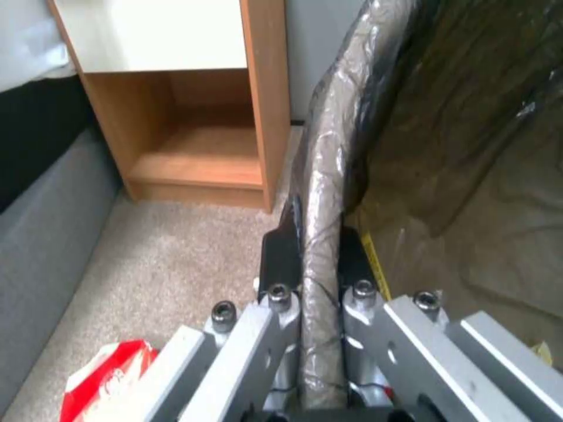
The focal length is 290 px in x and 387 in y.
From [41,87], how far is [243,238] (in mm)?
442

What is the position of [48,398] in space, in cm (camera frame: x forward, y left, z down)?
(49.1, 39.7, 24.1)

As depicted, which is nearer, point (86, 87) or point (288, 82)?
point (86, 87)

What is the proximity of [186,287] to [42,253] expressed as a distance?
0.879 ft

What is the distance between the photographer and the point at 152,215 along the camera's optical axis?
73.1cm

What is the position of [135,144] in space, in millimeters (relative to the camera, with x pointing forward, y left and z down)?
(746, 373, -134)

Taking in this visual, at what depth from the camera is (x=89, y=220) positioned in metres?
0.66

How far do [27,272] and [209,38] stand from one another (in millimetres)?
452

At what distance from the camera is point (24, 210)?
0.51 meters

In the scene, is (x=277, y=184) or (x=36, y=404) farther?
(x=277, y=184)

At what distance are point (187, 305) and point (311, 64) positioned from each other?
58.6cm

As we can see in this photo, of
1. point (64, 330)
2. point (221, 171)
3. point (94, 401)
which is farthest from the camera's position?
point (221, 171)

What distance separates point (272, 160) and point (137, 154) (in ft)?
1.20

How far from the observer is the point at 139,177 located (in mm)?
729

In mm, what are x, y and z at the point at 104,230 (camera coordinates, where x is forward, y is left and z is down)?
(710, 434, 33)

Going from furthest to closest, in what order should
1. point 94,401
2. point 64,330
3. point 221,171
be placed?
point 221,171, point 64,330, point 94,401

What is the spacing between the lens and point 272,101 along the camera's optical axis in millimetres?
667

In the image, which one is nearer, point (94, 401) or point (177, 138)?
point (94, 401)

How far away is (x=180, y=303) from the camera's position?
577 millimetres

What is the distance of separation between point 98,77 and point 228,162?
0.31 meters

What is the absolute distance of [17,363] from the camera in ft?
1.62

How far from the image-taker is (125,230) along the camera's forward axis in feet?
2.32

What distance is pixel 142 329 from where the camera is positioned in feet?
1.81
